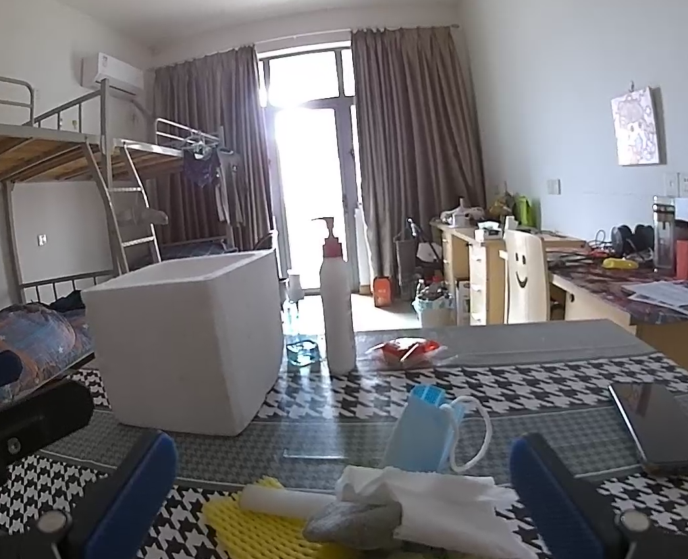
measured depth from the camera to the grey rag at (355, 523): 179 mm.
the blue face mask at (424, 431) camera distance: 255 mm.
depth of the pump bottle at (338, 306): 488 mm.
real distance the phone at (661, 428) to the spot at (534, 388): 163 mm.
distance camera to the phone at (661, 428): 266 mm.
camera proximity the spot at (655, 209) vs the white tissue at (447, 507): The white tissue at (447, 507).
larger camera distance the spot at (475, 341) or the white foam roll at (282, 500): The spot at (475, 341).
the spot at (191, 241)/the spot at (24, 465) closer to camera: The spot at (24, 465).
